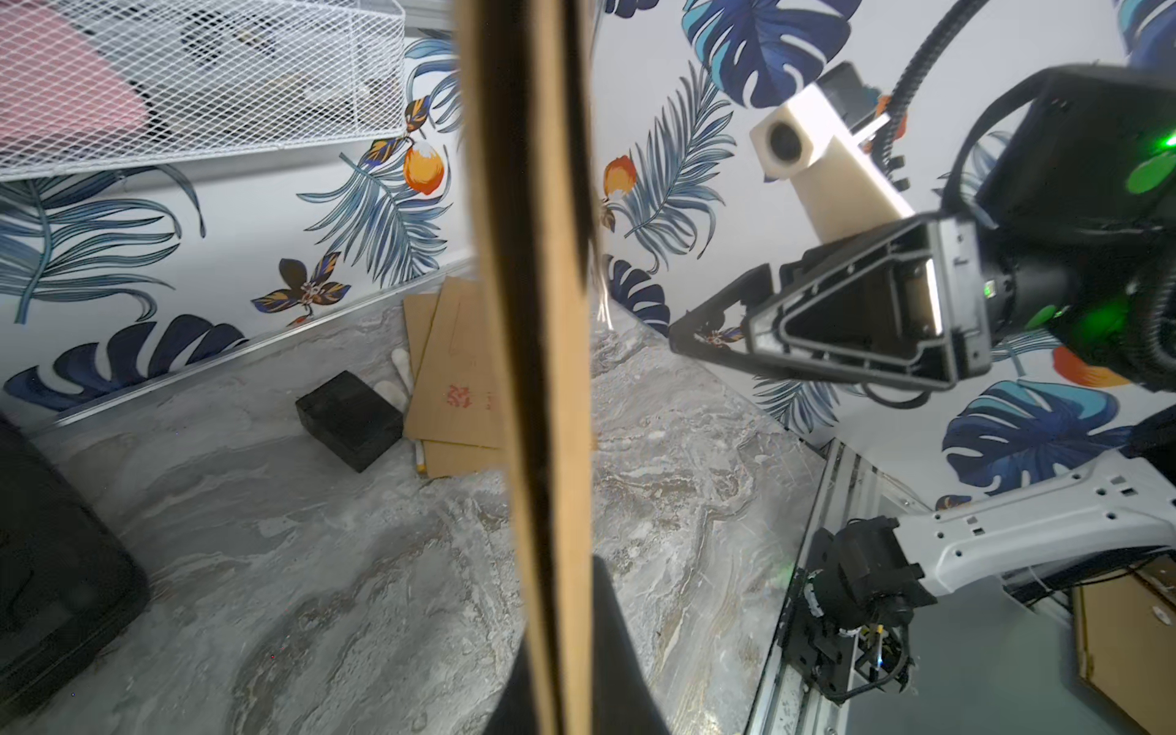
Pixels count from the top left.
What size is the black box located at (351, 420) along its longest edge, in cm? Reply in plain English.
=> Roughly 11cm at its longest.
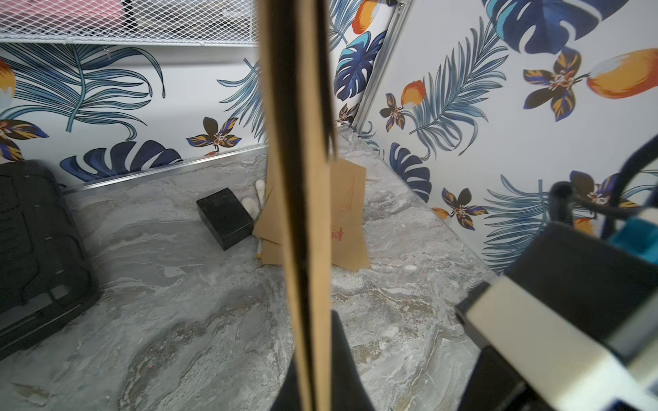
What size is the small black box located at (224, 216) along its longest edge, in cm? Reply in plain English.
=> Roughly 11cm at its longest.
